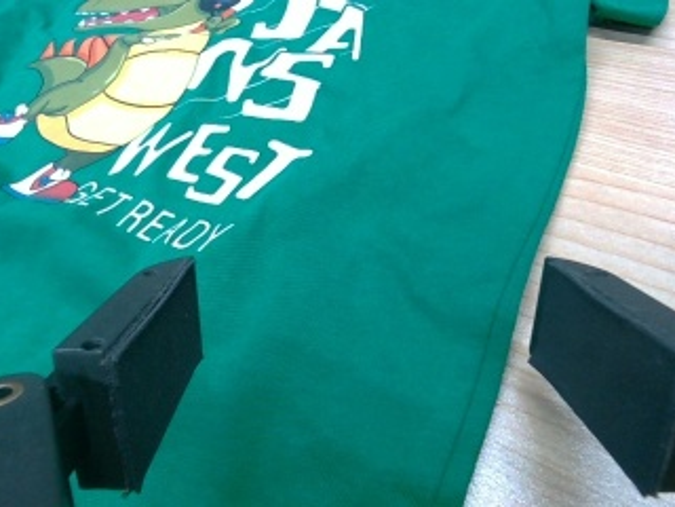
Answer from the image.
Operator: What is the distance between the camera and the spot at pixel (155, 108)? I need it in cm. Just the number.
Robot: 18.5
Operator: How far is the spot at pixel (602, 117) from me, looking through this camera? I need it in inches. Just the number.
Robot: 6.1
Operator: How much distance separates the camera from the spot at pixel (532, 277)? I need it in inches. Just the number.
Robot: 4.8
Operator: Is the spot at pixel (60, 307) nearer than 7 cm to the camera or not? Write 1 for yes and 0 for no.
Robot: 0
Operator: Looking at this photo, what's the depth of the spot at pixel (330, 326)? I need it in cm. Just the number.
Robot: 11.8
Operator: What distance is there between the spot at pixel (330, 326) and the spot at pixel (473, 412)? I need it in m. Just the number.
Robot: 0.040
